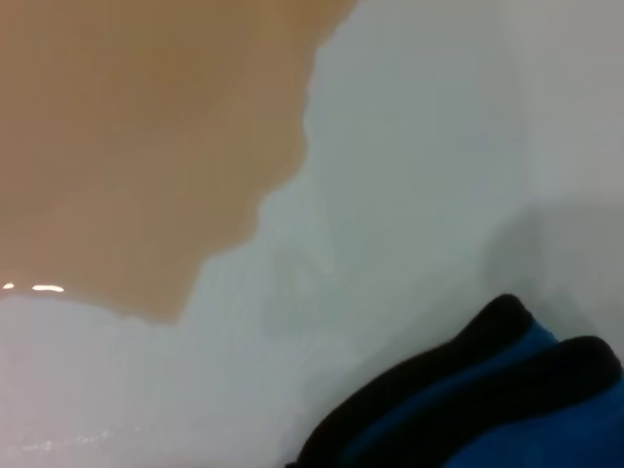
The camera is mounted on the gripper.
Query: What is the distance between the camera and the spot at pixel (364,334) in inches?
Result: 8.0 inches.
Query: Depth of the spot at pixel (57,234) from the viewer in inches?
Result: 7.8 inches.
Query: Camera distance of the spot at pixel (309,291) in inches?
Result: 8.0 inches.
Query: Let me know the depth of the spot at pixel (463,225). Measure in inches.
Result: 8.2 inches.
